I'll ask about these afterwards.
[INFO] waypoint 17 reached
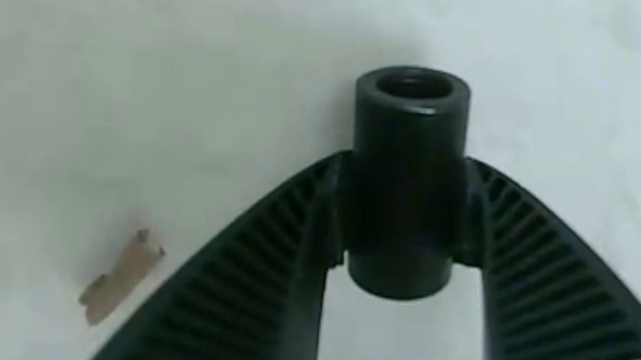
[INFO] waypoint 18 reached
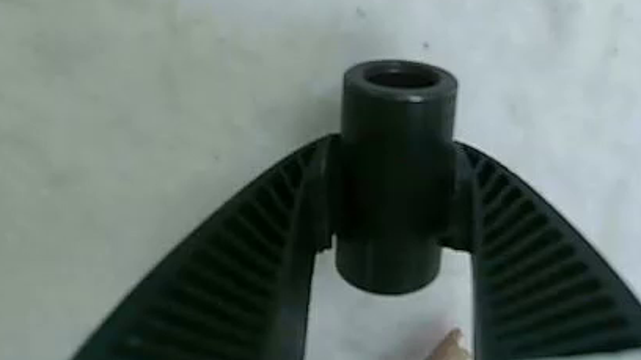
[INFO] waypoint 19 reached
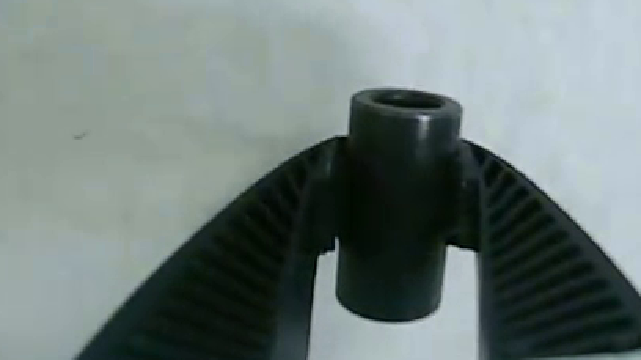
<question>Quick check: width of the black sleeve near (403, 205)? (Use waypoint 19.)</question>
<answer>around 0.021 meters</answer>
